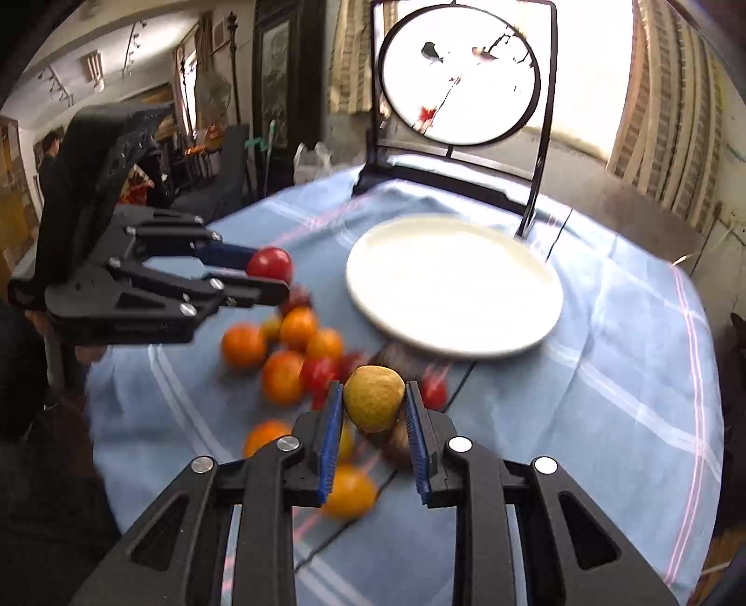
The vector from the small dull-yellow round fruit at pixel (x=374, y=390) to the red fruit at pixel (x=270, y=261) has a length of 4.2 inches.
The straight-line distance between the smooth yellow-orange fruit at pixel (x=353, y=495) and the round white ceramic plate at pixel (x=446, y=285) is 10.0 inches.
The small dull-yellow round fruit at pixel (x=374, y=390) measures 0.9 inches across.
